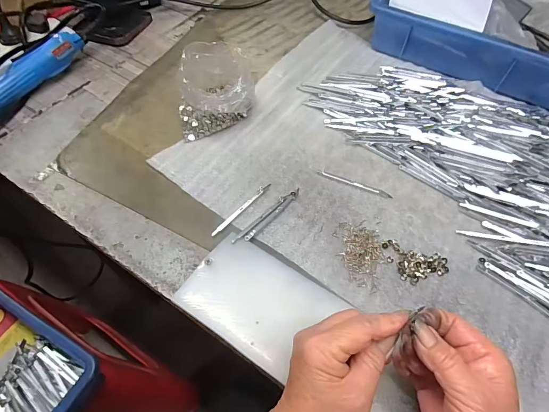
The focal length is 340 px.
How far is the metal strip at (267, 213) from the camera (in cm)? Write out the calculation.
Opposite edges: (234, 243), (299, 188)
Physical size: about 9.5 cm
Size in pixels = sqrt((299 - 234)^2 + (243 - 188)^2) = 85 px
Depth = focal length * physical size / size in pixels = 340 * 9.5 / 85 = 38.0 cm
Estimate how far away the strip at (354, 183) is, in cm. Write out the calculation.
Opposite edges: (317, 172), (392, 197)
Physical size: about 9.8 cm
Size in pixels = sqrt((392 - 317)^2 + (197 - 172)^2) = 79 px
Depth = focal length * physical size / size in pixels = 340 * 9.8 / 79 = 42.2 cm
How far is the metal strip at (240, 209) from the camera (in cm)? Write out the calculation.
Opposite edges: (212, 236), (269, 183)
Physical size: about 8.9 cm
Size in pixels = sqrt((269 - 212)^2 + (236 - 183)^2) = 78 px
Depth = focal length * physical size / size in pixels = 340 * 8.9 / 78 = 38.8 cm
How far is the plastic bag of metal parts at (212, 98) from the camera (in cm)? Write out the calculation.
Opposite edges: (199, 41), (199, 139)
Physical size: about 12.9 cm
Size in pixels = 139 - 41 = 98 px
Depth = focal length * physical size / size in pixels = 340 * 12.9 / 98 = 44.8 cm
